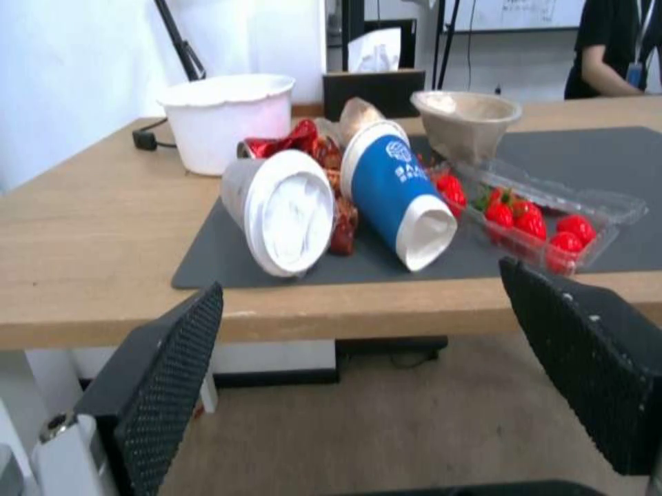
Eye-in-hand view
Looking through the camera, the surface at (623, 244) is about 12.9 inches away.
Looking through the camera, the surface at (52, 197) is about 18.7 inches away.
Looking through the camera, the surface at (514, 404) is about 43.7 inches away.
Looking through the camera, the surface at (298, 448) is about 39.7 inches away.
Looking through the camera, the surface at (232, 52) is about 31.0 inches away.
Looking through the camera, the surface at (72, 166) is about 22.5 inches away.
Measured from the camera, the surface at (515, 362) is 49.0 inches away.
